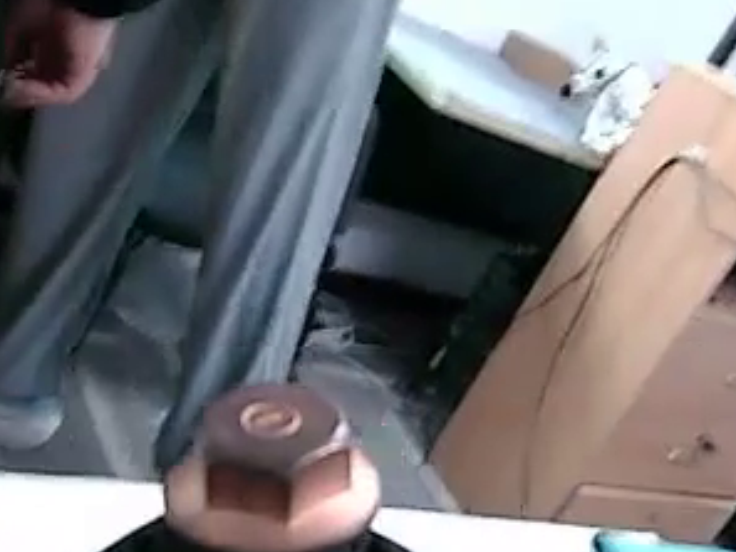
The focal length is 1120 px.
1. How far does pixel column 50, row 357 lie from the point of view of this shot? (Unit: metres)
1.54 m
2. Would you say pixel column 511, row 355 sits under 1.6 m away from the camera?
No
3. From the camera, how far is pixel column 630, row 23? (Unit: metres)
2.54 m
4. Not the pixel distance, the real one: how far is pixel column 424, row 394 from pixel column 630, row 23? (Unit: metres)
0.96 m
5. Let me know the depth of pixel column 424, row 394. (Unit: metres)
2.28 m
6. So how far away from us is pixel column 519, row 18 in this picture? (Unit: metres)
2.44 m
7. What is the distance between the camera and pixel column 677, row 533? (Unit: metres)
2.04 m
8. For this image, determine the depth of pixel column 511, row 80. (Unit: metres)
2.23 m
